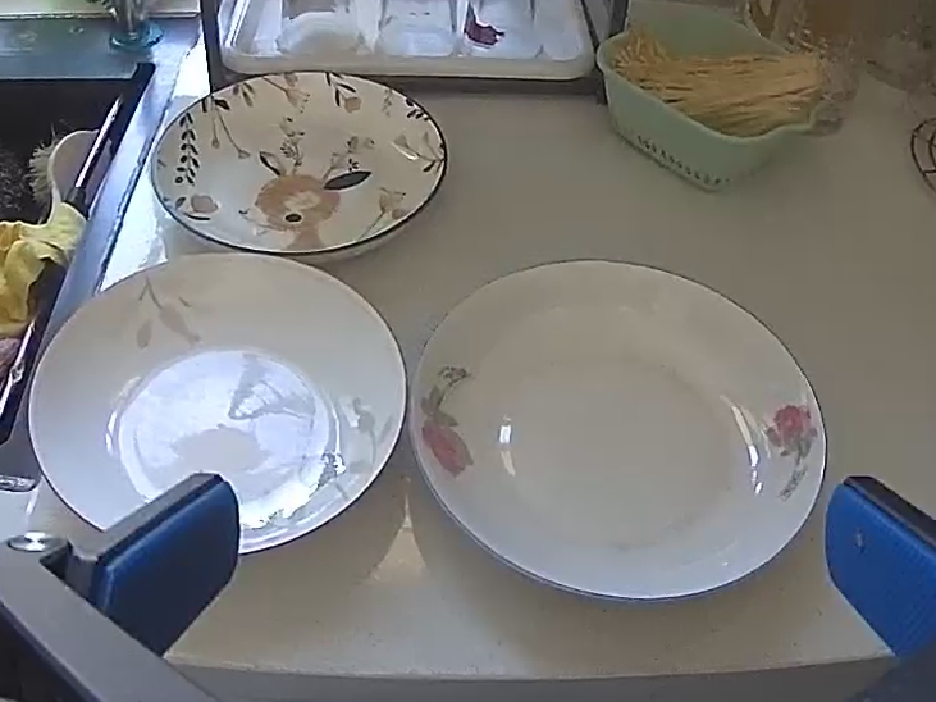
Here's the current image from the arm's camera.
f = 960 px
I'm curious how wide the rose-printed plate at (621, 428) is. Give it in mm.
203 millimetres
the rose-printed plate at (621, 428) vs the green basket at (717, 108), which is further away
The green basket
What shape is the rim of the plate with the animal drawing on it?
Its rim is round, looking oval from your angle.
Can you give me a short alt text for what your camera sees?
Three decorated plates sit on a pale kitchen counter beside a sink, with gripper jaws at the lower edges.
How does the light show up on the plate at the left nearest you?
It makes a bright, bluish-white glare across the middle of the plate.
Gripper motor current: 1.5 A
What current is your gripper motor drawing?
1.5 A
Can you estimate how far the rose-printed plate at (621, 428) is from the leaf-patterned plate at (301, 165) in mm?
274 millimetres
